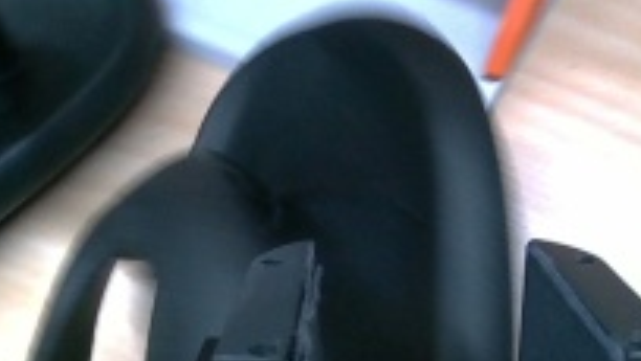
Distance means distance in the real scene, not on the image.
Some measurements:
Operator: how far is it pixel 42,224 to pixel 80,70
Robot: It's about 2.0 inches.
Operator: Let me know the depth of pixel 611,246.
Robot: The camera is 8.3 inches from pixel 611,246.
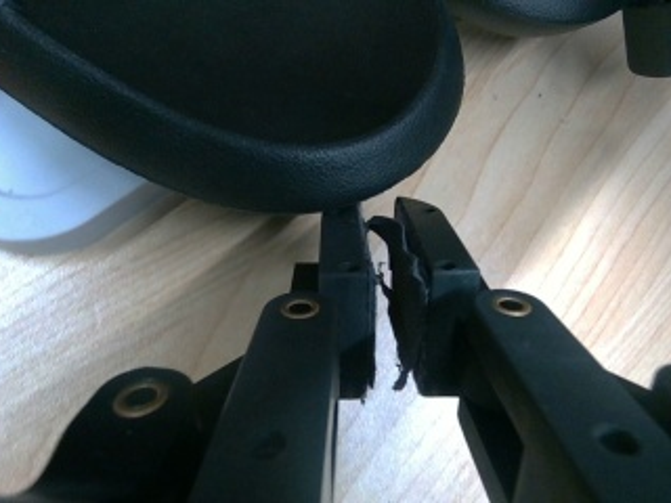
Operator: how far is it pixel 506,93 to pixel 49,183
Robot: It's about 5.5 inches.
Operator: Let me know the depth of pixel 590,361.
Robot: The camera is 2.4 inches from pixel 590,361.
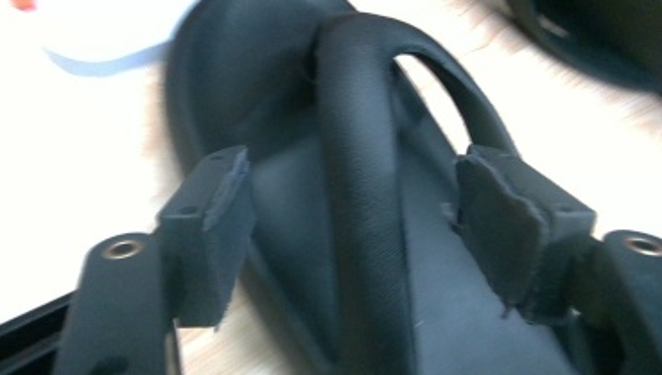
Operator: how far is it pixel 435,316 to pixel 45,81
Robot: It's about 7.4 inches.
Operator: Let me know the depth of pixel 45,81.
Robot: The camera is 6.1 inches from pixel 45,81.
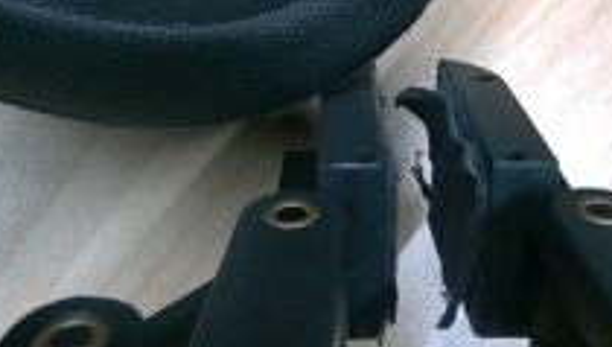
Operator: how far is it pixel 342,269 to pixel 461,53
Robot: It's about 2.7 inches.
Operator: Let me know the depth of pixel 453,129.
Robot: The camera is 3.4 inches from pixel 453,129.
